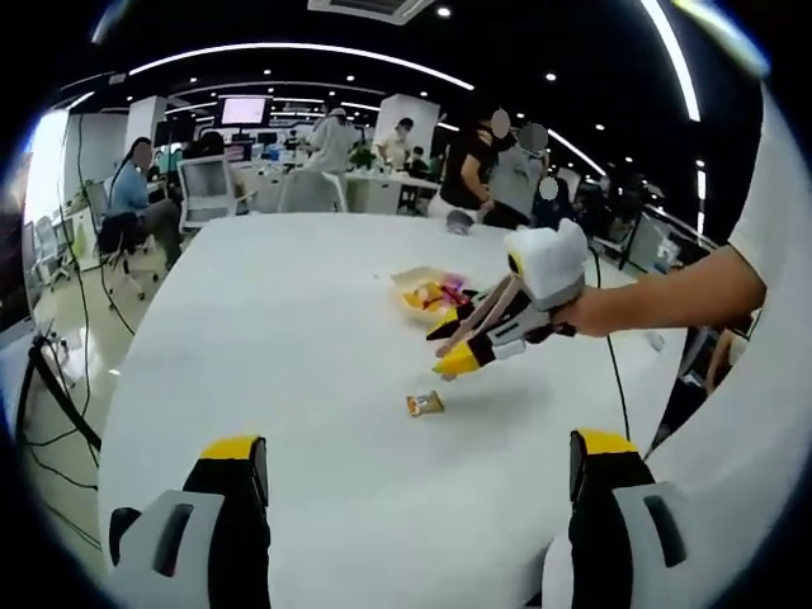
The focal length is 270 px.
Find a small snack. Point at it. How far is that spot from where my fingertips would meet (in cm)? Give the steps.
Where the fingertips would meet: at (407, 415), depth ≈ 12.4 cm
Small snack: at (424, 405), depth ≈ 30.6 cm
Ahead = object depth − fingertip depth = 30.6 − 12.4 = 18.2 cm
Right of the fingertips ≈ 1.6 cm
Down from the fingertips ≈ 6.0 cm
Total distance = √(ahead² + right² + down²) = √(18.2² + 1.6² + 6.0²) = 19.2 cm
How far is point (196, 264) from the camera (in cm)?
47.9
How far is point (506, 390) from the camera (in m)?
0.359
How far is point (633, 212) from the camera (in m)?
1.488
